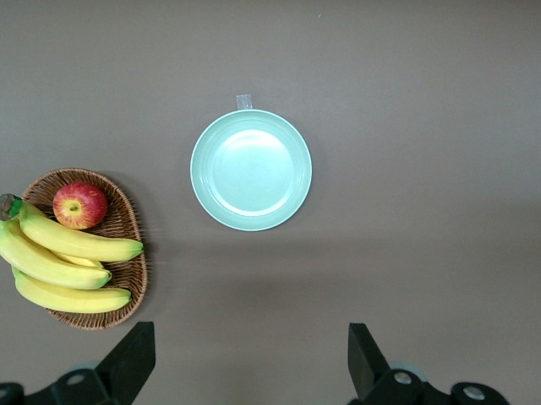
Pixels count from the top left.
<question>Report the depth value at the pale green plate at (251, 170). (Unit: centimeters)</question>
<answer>55.1 cm</answer>
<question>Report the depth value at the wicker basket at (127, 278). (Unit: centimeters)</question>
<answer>56.9 cm</answer>
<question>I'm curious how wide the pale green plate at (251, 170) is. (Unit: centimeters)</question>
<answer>19.9 cm</answer>
